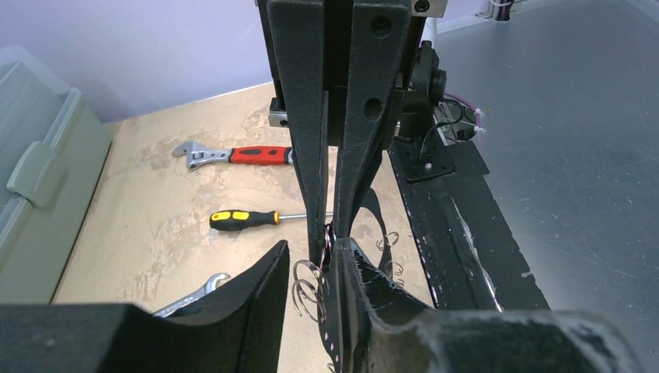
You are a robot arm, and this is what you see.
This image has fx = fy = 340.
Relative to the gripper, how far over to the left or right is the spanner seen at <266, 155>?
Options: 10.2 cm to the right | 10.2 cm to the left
10.2 cm to the left
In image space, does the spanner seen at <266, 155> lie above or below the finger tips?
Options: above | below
above
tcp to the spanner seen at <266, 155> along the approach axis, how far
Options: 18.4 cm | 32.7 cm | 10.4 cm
32.7 cm
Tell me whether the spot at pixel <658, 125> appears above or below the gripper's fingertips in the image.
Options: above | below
above
